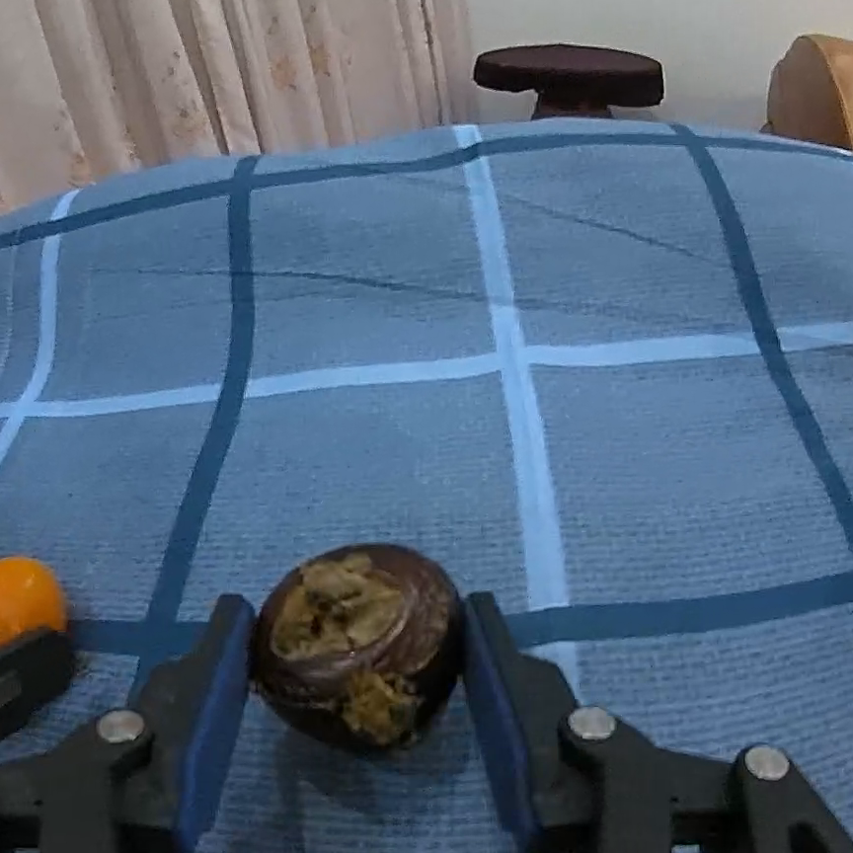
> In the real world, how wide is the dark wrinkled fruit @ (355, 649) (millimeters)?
39 mm.
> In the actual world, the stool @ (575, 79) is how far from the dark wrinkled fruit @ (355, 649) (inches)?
74.5 in.
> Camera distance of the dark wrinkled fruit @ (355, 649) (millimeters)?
101 mm.
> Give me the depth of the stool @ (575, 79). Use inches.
56.9 in.
